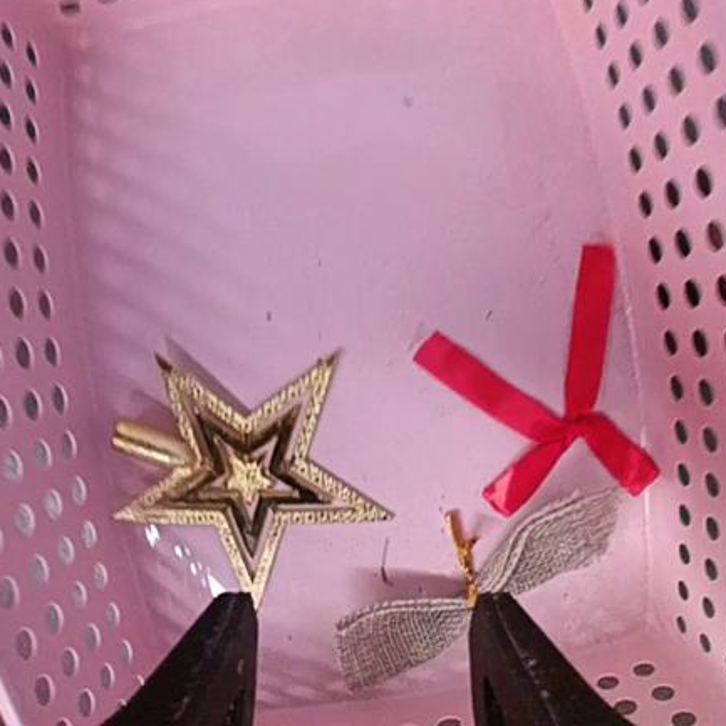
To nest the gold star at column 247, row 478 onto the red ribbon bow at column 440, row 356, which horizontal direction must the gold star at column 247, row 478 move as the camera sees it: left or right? Right.
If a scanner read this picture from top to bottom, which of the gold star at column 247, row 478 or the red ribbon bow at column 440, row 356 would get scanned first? The red ribbon bow.
